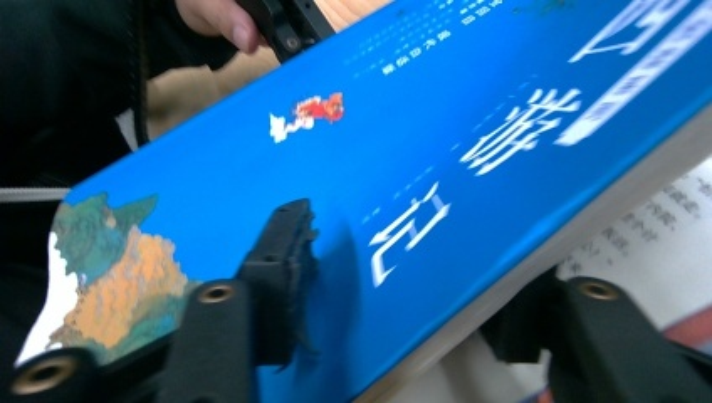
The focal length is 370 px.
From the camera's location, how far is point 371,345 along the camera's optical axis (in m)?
0.075

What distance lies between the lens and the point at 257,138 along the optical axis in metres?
0.173

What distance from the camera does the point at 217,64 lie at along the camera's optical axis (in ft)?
1.011

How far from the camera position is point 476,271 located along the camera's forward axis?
0.232ft

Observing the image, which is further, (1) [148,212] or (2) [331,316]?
(1) [148,212]

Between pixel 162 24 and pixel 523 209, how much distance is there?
0.981 feet

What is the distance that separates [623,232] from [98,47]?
0.398 m

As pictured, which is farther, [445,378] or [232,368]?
[445,378]

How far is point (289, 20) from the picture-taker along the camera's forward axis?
23.7 cm

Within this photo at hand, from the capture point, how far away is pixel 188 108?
14.74 inches

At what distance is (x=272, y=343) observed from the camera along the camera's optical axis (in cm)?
7.3

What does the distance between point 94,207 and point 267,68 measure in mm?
238

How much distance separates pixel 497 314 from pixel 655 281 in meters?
0.145

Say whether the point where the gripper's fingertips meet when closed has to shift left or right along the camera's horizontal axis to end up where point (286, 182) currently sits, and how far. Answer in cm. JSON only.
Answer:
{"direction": "left", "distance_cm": 3.6}

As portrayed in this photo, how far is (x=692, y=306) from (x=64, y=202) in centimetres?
30.2

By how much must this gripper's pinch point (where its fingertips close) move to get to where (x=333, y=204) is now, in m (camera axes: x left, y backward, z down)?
(0.016, -0.008, -0.006)

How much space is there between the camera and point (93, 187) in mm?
184

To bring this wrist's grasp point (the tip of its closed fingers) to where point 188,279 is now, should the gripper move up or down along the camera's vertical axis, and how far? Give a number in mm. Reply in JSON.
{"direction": "down", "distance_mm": 20}

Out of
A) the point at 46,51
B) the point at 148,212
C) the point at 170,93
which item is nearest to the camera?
the point at 148,212

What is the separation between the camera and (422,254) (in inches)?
3.25

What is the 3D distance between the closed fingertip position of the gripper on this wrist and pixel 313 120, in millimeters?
78

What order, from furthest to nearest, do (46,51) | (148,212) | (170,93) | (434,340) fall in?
(170,93), (46,51), (148,212), (434,340)

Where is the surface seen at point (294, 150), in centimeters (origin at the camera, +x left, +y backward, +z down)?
(2.7, -16.2, -2.3)

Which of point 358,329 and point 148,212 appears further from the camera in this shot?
point 148,212

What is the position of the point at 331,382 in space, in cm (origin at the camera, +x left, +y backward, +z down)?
(0.5, -7.5, 3.7)

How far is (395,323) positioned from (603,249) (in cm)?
16.1

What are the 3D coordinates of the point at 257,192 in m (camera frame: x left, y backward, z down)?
(0.039, -0.147, -0.004)
